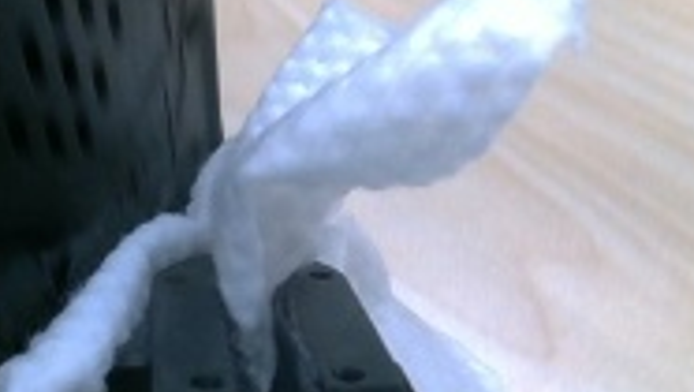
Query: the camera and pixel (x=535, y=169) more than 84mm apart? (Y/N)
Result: Y
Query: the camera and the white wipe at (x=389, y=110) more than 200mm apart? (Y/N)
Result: N
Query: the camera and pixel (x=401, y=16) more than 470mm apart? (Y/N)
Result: N
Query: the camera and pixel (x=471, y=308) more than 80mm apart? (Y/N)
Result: Y
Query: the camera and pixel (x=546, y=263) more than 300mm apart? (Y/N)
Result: N
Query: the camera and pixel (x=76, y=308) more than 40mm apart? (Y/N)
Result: Y
